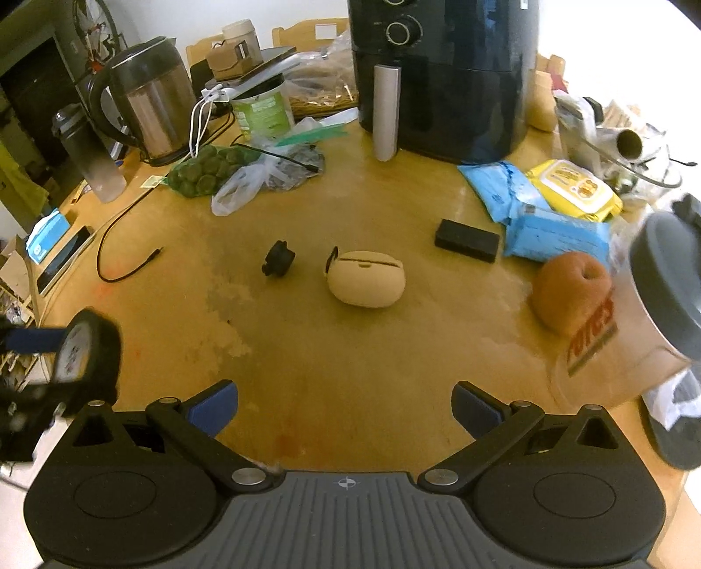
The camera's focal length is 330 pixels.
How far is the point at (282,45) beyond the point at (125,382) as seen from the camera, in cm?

About 42.9 centimetres.

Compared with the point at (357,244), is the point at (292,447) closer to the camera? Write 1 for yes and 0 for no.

1

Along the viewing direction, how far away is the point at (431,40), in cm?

About 27.7 centimetres.

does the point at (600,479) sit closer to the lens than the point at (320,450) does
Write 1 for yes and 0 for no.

1

